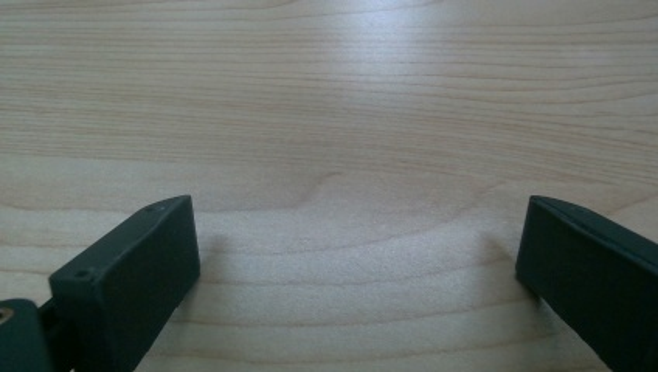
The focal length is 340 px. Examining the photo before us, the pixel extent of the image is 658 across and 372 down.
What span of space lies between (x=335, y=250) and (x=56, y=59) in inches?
5.43

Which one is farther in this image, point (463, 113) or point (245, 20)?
point (245, 20)

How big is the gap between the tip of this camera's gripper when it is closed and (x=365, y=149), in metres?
0.019

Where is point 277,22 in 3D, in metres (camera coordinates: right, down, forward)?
(-0.022, -0.071, 0.145)

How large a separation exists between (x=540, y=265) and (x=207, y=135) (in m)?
0.106

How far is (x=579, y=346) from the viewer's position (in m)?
0.087

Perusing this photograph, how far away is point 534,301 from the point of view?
3.62 inches

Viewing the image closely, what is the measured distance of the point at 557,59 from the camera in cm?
13.4

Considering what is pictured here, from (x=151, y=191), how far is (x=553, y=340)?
0.124 metres

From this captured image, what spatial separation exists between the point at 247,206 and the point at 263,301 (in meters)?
0.029

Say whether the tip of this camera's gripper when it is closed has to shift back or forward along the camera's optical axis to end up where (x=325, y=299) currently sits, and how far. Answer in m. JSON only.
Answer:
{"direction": "back", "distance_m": 0.020}

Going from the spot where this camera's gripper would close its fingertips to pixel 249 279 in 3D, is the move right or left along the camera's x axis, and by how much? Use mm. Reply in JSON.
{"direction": "left", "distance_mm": 31}

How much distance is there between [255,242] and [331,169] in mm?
34

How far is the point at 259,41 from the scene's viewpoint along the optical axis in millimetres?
140

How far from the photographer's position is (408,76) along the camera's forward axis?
13.1cm

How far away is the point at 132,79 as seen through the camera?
0.131 meters

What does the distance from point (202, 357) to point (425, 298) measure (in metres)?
0.061

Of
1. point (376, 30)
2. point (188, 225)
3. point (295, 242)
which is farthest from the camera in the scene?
point (376, 30)

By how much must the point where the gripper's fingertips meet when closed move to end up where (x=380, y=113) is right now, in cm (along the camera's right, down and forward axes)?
(1.0, -3.3, 1.0)

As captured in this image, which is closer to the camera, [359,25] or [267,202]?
[267,202]

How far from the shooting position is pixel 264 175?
111mm

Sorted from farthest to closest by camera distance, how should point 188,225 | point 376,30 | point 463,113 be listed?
point 376,30 > point 463,113 > point 188,225

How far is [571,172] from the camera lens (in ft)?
0.363

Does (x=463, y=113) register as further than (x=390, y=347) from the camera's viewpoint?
Yes

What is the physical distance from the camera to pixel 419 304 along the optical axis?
0.092 metres

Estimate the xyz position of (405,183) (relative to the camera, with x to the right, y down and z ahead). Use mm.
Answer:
(25, -1, 109)

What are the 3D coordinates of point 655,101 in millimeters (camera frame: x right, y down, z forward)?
(121, -31, 124)
